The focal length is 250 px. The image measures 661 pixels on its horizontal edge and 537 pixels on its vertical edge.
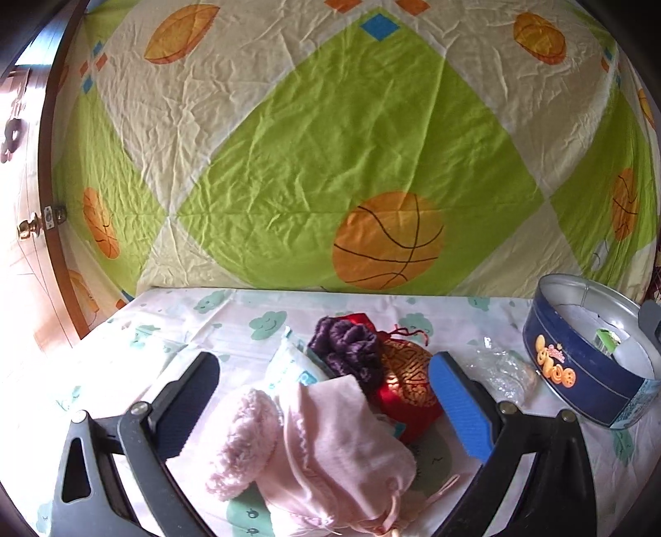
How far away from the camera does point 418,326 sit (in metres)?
0.301

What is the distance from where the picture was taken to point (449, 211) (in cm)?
28.0

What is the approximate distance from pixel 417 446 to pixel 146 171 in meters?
0.481

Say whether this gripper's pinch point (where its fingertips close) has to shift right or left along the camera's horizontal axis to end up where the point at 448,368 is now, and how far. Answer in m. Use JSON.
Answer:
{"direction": "right", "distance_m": 0.053}

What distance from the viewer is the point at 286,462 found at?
112mm

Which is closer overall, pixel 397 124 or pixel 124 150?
pixel 397 124

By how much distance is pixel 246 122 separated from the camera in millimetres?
258

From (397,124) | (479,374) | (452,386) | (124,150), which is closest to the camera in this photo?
(452,386)

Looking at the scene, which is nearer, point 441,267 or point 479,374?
point 479,374

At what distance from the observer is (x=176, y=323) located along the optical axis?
1.035 feet

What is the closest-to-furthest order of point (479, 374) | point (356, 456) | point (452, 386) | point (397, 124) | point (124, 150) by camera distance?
point (452, 386), point (356, 456), point (479, 374), point (397, 124), point (124, 150)

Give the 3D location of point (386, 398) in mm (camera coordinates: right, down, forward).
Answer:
(43, 80, 158)

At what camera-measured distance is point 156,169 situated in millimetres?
295

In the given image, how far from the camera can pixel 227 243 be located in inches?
13.33

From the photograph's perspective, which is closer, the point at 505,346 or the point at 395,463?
the point at 395,463

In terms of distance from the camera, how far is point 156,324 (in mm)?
313

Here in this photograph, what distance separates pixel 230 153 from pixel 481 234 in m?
0.352

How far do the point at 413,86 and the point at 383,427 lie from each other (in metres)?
0.332

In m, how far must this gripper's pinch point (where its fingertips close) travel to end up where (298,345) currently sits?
0.062

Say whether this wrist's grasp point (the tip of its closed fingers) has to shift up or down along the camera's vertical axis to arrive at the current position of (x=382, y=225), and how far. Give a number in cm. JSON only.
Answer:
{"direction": "up", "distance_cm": 10.4}

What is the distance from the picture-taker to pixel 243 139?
0.268 m

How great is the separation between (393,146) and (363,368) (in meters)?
0.238

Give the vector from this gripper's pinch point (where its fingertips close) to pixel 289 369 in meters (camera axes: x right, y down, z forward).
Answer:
(-0.023, 0.027, 0.039)

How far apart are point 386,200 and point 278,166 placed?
0.447 feet

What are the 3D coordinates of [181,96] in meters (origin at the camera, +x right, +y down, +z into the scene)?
(-0.201, -0.265, 0.242)

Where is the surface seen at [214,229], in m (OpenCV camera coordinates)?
(-0.155, -0.076, 0.330)

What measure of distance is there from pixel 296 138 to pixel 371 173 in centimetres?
9.8
